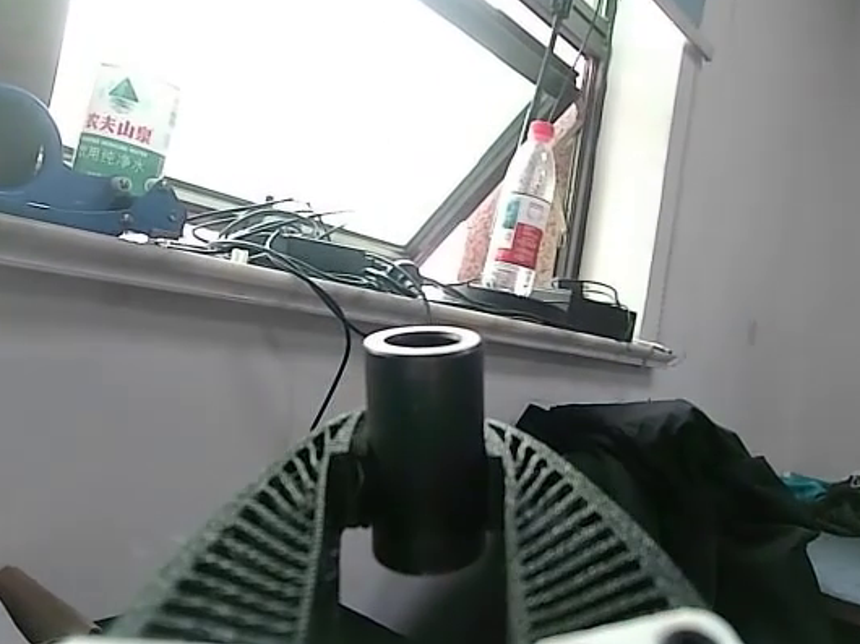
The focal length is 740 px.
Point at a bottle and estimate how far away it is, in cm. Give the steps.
Pixel: (528, 185)
Opposite edges: (506, 291), (542, 120)
Size in pixels = √((542 - 506)² + (291 - 120)²) = 175 px
Real size ≈ 24.4 cm
Depth = focal length × real size / size in pixels = 740 × 24.4 / 175 = 103.2 cm
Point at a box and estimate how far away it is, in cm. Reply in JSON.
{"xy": [5, 613], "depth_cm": 44.5}
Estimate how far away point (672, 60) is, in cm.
125.5
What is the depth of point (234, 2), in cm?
77.5
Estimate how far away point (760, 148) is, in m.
1.571
